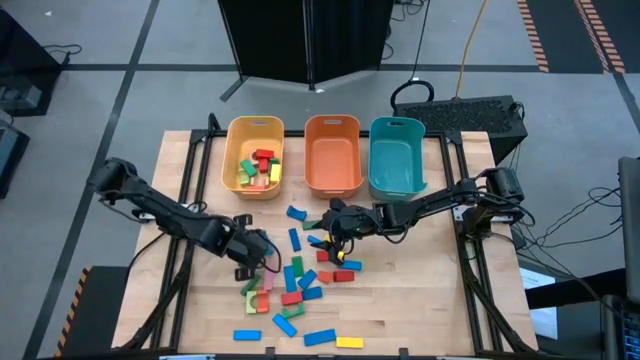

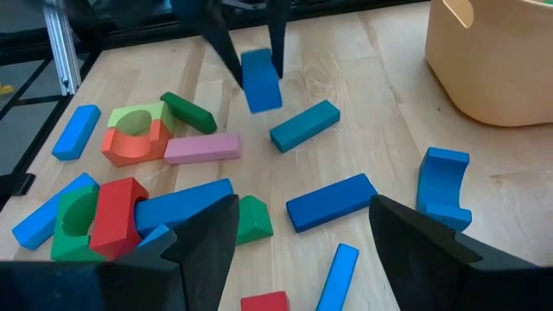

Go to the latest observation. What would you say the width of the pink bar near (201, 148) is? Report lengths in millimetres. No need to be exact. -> 27 millimeters or so.
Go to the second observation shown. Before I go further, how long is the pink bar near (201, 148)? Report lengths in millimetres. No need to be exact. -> About 77 millimeters.
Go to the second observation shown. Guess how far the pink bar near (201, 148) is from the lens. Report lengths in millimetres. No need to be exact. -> It's about 279 millimeters away.
